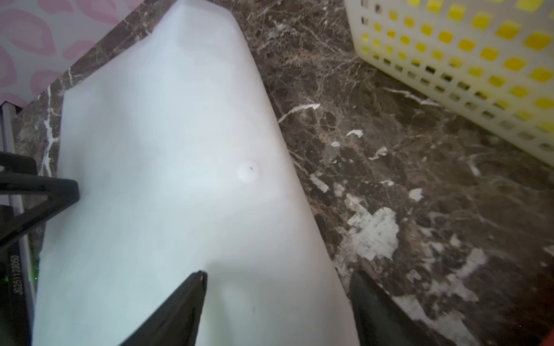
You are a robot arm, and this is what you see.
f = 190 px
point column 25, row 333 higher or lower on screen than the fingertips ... lower
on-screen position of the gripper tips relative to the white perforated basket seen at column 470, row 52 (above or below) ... below
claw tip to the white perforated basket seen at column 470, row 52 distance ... 15 centimeters
